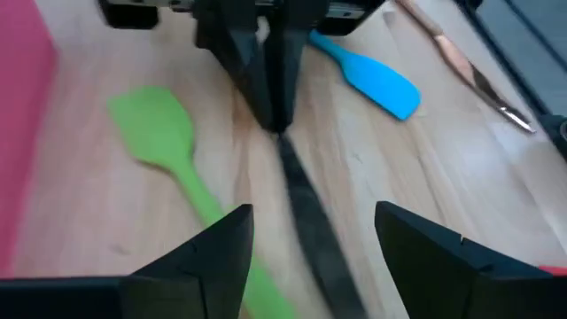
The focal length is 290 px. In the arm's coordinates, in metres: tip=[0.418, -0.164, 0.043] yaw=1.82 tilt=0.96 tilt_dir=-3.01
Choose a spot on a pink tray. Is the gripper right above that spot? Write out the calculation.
Pink tray: at (28, 58)
Where the gripper would land: (291, 250)
Gap right in the picture ≈ -0.164 m
Gap up in the picture ≈ 0.106 m
Picture right, in the arm's axes = (cos(yaw), sin(yaw)) = (cos(1.82), sin(1.82)) = (-0.247, 0.969)
Picture up, in the arm's axes = (-sin(yaw), cos(yaw)) = (-0.969, -0.247)
Move = gap right · picture right + gap up · picture up = -0.164 · (-0.247, 0.969) + 0.106 · (-0.969, -0.247) = (-0.062, -0.185) m
New position = tip + move = (0.418, -0.164) + (-0.062, -0.185) = (0.356, -0.349) m
Length of the move = √((-0.062)² + (-0.185)²) = 0.195 m
Lined up (within 0.02 m)? 0.195 ≥ 0.02, so no
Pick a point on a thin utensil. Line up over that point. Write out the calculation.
Thin utensil: at (151, 116)
Where the gripper would land: (291, 250)
Gap right in the picture ≈ -0.088 m
Gap up in the picture ≈ 0.079 m
Picture right, in the arm's axes = (cos(yaw), sin(yaw)) = (cos(1.82), sin(1.82)) = (-0.247, 0.969)
Picture up, in the arm's axes = (-sin(yaw), cos(yaw)) = (-0.969, -0.247)
Move = gap right · picture right + gap up · picture up = -0.088 · (-0.247, 0.969) + 0.079 · (-0.969, -0.247) = (-0.055, -0.105) m
New position = tip + move = (0.418, -0.164) + (-0.055, -0.105) = (0.363, -0.269) m
Length of the move = √((-0.055)² + (-0.105)²) = 0.119 m
Lined up to begin with (within 0.02 m)? 0.119 ≥ 0.02, so no
